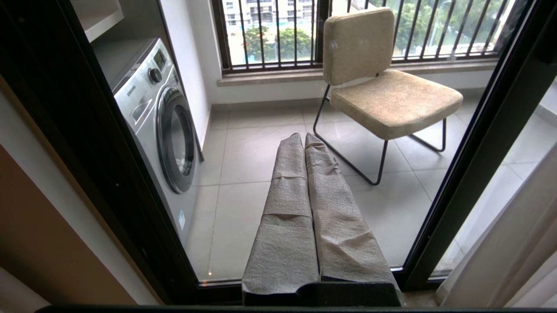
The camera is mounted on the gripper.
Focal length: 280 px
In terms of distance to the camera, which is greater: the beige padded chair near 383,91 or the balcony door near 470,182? The beige padded chair.
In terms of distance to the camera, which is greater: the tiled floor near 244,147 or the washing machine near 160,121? The tiled floor.
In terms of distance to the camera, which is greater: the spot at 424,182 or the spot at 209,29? The spot at 209,29.
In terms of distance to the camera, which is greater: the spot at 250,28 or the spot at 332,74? The spot at 250,28.
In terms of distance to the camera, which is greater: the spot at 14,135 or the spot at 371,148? The spot at 371,148.
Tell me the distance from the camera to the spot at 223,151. ~2.0 m.
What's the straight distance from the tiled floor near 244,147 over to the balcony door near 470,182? ~1.5 m.
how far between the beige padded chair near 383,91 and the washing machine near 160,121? ~1.3 m.
